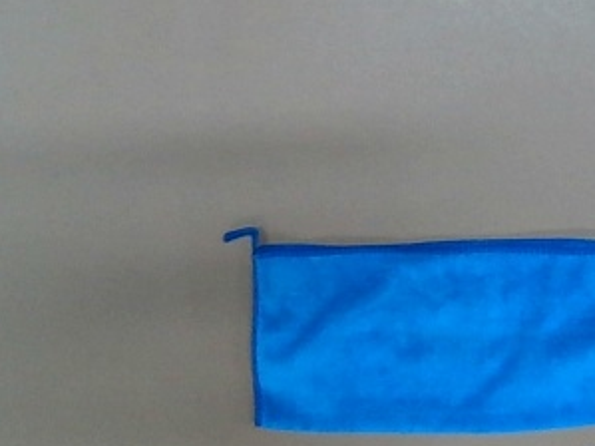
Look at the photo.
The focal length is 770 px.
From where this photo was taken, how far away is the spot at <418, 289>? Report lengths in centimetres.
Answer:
Approximately 56.6 centimetres.
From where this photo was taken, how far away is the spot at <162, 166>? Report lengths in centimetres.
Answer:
Approximately 57.7 centimetres.
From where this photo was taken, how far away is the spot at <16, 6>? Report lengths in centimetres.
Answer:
Approximately 56.7 centimetres.
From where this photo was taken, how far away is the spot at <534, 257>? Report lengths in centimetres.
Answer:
Approximately 54.6 centimetres.
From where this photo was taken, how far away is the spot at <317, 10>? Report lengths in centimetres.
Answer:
Approximately 53.3 centimetres.
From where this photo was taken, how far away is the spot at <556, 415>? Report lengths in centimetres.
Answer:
Approximately 57.0 centimetres.
